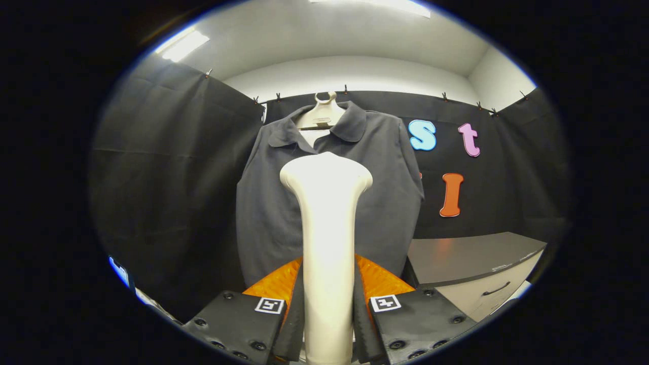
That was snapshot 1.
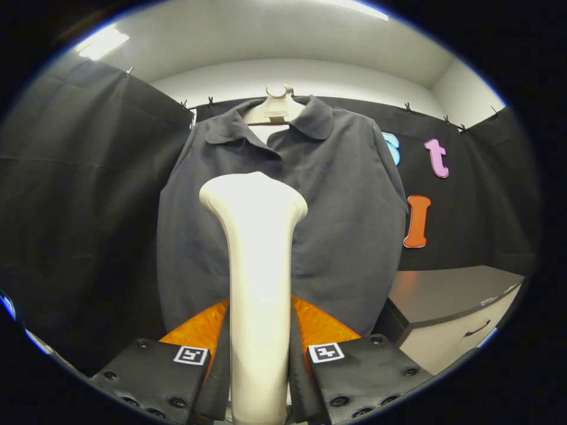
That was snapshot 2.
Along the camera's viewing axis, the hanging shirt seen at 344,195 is 296 mm out.
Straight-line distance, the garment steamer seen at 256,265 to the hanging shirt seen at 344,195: 227 mm.
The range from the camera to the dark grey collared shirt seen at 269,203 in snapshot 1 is 385 mm.
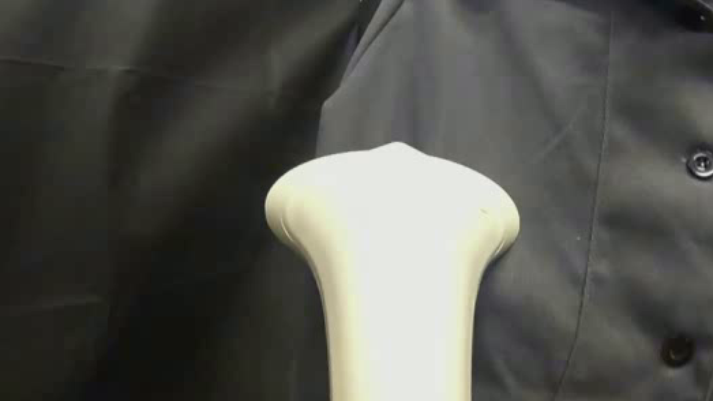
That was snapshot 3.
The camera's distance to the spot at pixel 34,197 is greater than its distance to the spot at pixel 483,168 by 274 mm.
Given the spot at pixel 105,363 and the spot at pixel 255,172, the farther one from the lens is the spot at pixel 255,172.
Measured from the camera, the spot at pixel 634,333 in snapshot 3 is 170 mm away.
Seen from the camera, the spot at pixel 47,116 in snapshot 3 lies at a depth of 518 mm.
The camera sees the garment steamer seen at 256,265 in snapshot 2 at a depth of 112 mm.
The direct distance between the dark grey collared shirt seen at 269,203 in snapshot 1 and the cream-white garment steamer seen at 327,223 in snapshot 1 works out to 303 mm.
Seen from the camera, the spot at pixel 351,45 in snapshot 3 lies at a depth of 1241 mm.
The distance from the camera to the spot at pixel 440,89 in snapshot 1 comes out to 1172 mm.
